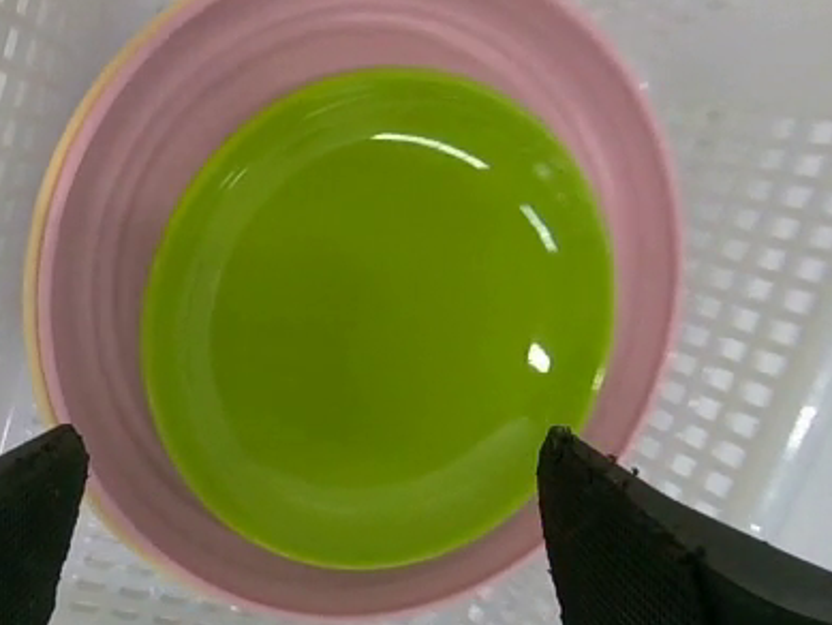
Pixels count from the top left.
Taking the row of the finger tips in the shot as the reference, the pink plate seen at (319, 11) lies above it.
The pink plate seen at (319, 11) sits 5 inches from the gripper's fingertips.
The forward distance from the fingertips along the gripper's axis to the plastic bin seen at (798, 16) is 6 inches.
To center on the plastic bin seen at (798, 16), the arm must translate right.
